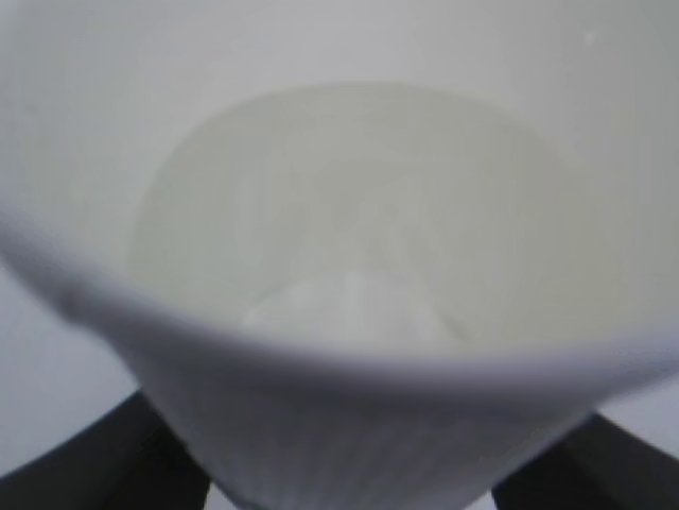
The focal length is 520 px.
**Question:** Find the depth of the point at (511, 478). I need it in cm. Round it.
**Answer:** about 9 cm

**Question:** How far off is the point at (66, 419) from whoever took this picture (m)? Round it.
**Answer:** about 0.21 m

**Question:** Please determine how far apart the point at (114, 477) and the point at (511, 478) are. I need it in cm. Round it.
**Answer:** about 6 cm

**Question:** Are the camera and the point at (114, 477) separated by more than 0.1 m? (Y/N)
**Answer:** N

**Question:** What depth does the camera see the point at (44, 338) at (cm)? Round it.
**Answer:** about 23 cm

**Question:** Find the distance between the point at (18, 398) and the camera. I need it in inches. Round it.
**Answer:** about 8 in

